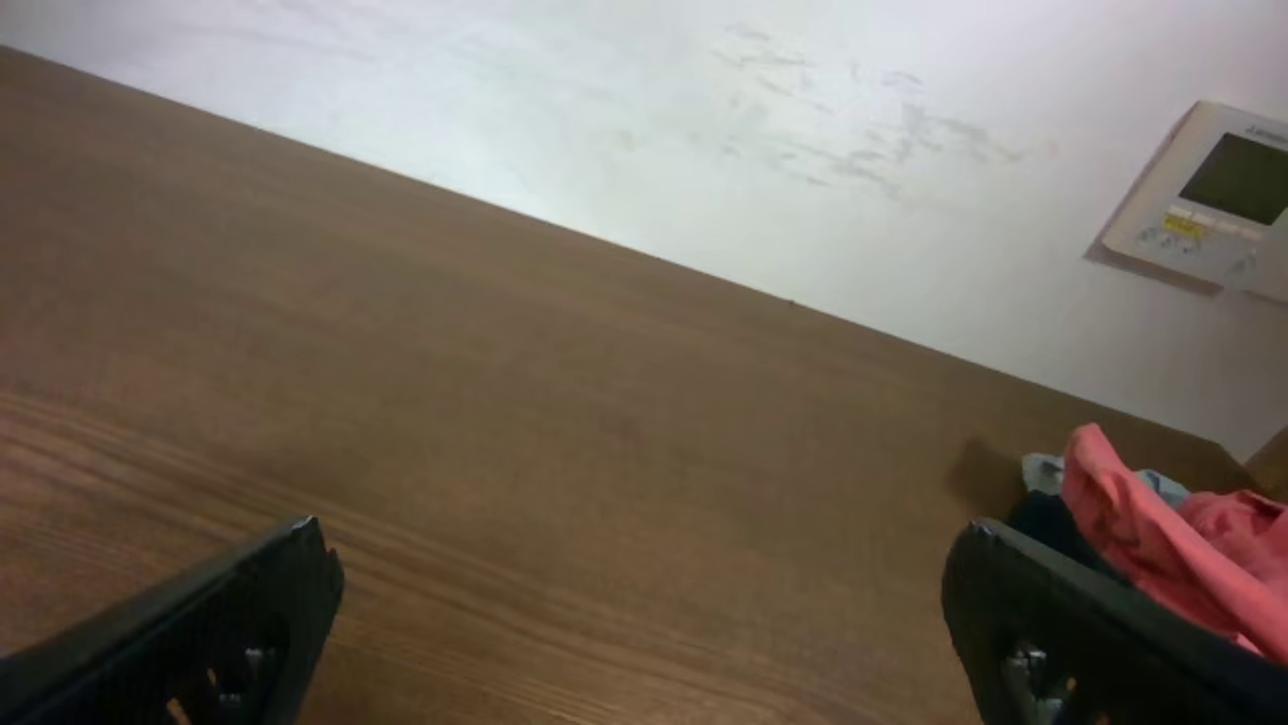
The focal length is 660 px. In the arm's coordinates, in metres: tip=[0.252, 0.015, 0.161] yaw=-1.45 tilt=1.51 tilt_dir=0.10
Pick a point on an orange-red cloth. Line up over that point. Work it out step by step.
Orange-red cloth: pixel (1200, 554)
Spot straight below the gripper: below the picture
Offset right in the picture: about 0.304 m
Offset up in the picture: about 0.168 m
Picture right, in the arm's axes = (cos(yaw), sin(yaw)) = (cos(-1.45), sin(-1.45)) = (0.121, -0.993)
Picture up, in the arm's axes = (-sin(yaw), cos(yaw)) = (0.993, 0.121)
Move = offset right * picture right + offset up * picture up = 0.304 * (0.121, -0.993) + 0.168 * (0.993, 0.121) = (0.204, -0.282) m
Goal = tip + move = (0.252, 0.015) + (0.204, -0.282) = (0.456, -0.267) m
Length of the move = sqrt(0.204^2 + (-0.282)^2) = 0.348 m
Lined up before moving (within 0.02 m)? 0.348 >= 0.02, so no
